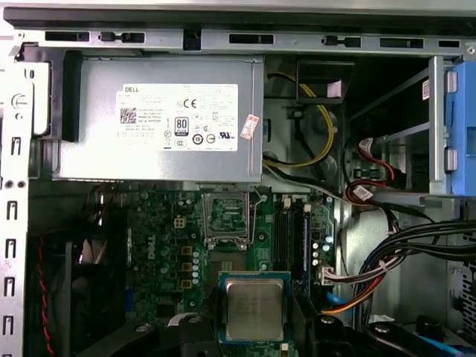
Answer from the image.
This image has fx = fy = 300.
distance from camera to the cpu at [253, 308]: 0.150 m
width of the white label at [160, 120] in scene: 0.042 m
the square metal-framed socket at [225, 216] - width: 0.050 m
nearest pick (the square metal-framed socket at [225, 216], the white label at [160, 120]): the white label
